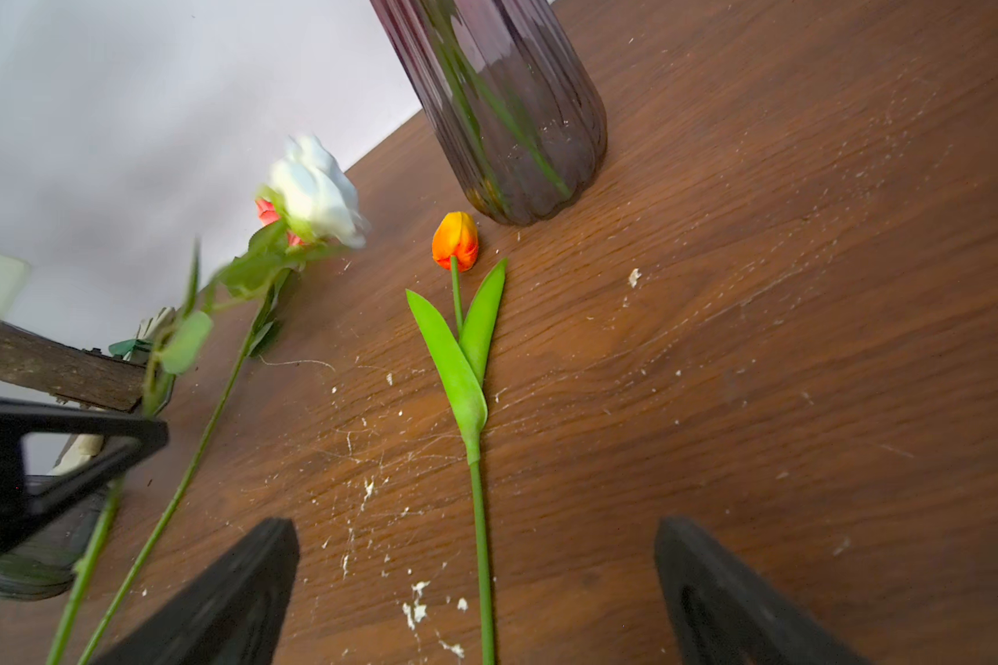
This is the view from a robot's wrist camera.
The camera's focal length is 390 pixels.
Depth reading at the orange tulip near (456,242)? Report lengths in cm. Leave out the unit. 27.4
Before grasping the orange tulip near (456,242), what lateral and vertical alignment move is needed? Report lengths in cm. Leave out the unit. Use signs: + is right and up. (-0.7, 1.1)
